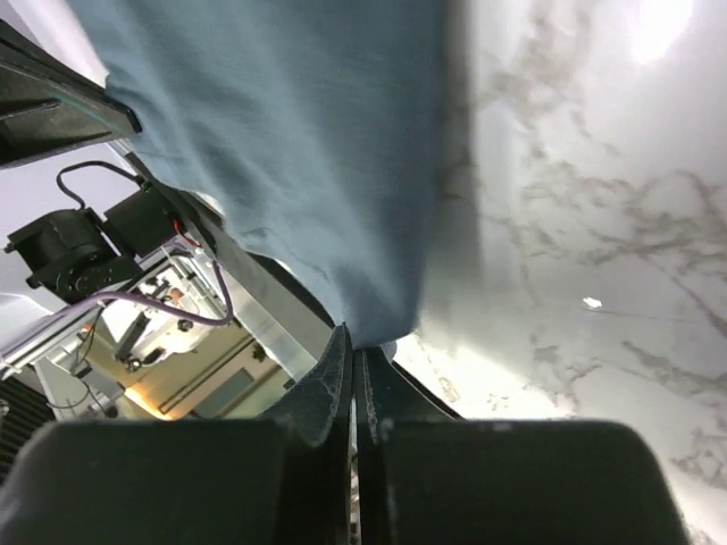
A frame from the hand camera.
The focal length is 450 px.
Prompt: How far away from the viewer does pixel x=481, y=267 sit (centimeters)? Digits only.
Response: 10.6

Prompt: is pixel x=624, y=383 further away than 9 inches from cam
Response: no

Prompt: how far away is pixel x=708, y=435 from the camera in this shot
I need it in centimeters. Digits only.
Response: 8.2

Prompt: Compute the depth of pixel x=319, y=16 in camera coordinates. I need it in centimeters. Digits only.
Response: 8.2

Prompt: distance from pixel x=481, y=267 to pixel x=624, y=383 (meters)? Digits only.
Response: 0.038

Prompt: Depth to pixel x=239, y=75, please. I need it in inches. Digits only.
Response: 5.3

